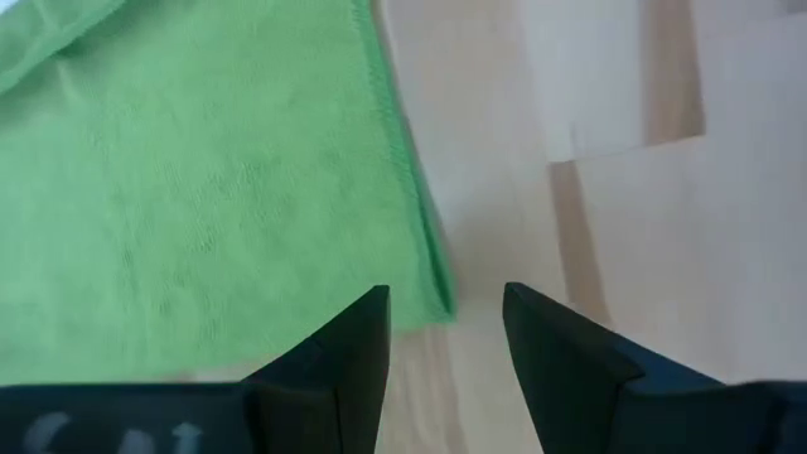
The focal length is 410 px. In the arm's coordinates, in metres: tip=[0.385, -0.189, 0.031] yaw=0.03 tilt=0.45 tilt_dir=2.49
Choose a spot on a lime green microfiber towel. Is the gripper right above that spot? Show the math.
Lime green microfiber towel: pixel (214, 201)
Where the gripper would land: (474, 277)
Gap right in the picture ≈ -0.115 m
Gap up in the picture ≈ 0.028 m
Picture right, in the arm's axes = (cos(yaw), sin(yaw)) = (cos(0.03), sin(0.03)) = (1.000, 0.030)
Picture up, in the arm's axes = (-sin(yaw), cos(yaw)) = (-0.030, 1.000)
Move = gap right · picture right + gap up · picture up = -0.115 · (1.000, 0.030) + 0.028 · (-0.030, 1.000) = (-0.116, 0.025) m
Goal = tip + move = (0.385, -0.189) + (-0.116, 0.025) = (0.269, -0.164) m
Distance to move = √((-0.116)² + 0.025²) = 0.119 m
Lined up (within 0.02 m)? 0.119 ≥ 0.02, so no
